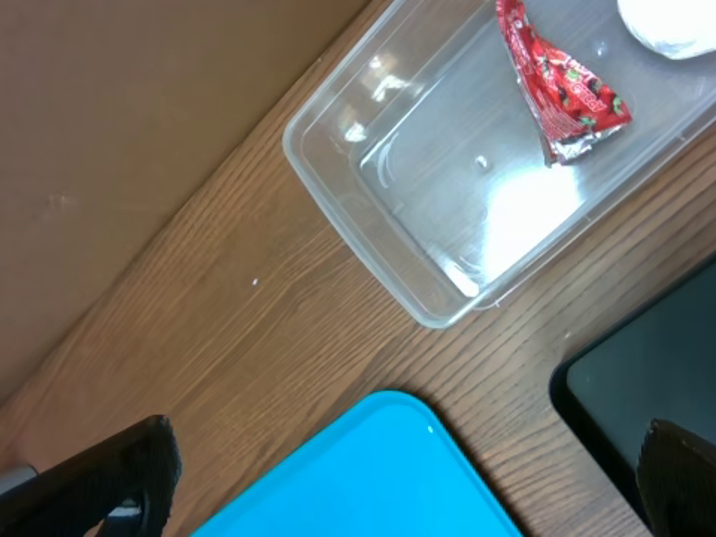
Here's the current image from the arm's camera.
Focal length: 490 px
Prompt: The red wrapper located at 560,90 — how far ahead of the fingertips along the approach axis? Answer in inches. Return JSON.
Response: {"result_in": 12.5}

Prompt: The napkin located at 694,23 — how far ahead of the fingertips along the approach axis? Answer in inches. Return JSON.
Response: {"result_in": 11.6}

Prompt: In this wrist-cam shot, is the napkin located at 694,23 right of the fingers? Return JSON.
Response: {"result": true}

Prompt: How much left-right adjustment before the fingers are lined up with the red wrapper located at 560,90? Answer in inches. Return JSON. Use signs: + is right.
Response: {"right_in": 4.5}

